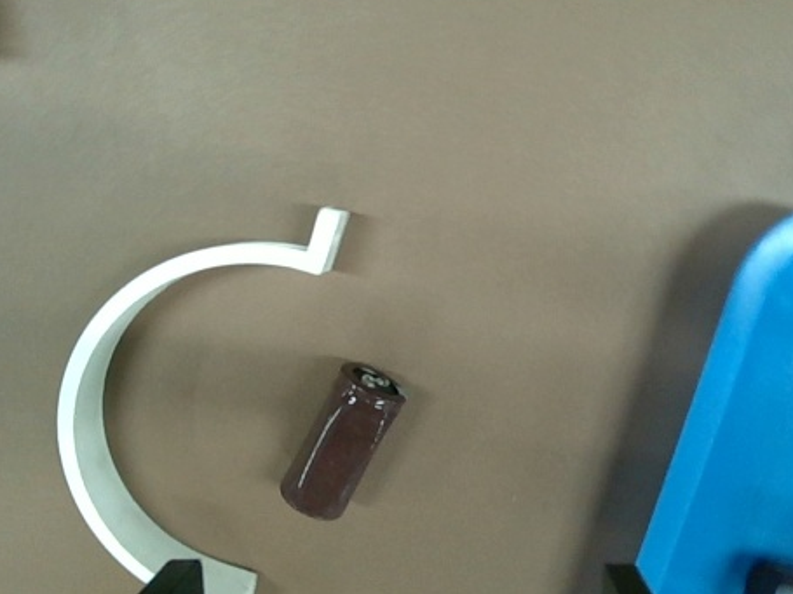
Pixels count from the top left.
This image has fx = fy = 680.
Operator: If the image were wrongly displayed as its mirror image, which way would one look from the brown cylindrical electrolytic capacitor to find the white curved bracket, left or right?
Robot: right
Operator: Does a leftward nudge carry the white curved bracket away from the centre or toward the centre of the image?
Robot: away from the centre
